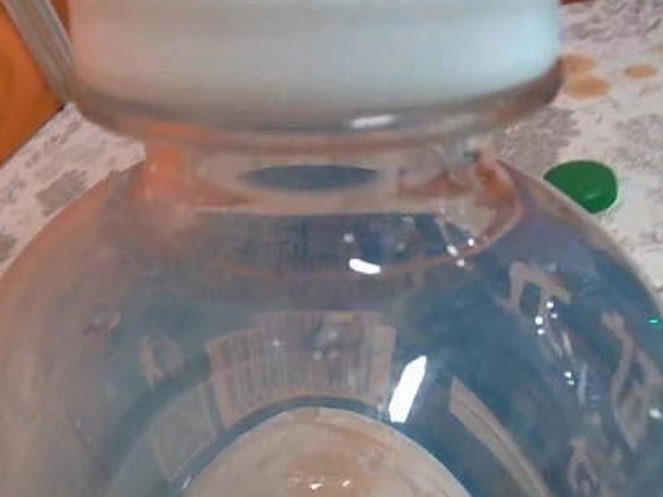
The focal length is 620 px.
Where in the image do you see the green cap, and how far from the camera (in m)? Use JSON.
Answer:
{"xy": [582, 184], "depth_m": 0.349}

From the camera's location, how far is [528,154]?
0.405 m

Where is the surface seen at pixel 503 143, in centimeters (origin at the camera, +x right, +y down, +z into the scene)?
(11.4, -6.9, 42.0)

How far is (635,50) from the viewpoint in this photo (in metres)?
0.474

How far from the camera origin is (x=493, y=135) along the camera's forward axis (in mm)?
423

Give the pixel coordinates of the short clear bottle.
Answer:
(329, 427)

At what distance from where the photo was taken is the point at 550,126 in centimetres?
42.4

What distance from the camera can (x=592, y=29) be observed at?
1.708 feet

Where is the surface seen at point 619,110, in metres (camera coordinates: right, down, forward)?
(0.189, -0.091, 0.418)

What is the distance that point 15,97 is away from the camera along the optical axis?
73.2 centimetres

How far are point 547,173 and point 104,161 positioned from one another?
406 millimetres

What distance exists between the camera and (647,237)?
1.047ft

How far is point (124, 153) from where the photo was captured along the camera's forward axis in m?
0.586
